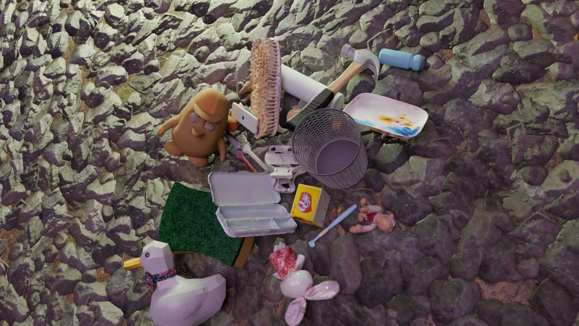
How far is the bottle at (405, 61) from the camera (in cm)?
109.0
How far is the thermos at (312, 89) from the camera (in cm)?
114.3
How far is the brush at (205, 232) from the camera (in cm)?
111.3
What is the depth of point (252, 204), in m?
1.00
